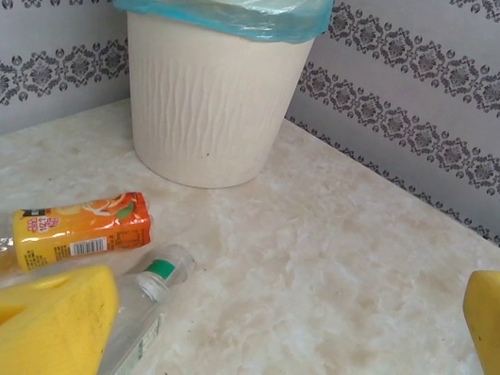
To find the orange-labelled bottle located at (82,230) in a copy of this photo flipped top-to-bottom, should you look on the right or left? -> Left
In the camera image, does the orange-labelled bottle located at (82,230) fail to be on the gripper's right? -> Yes
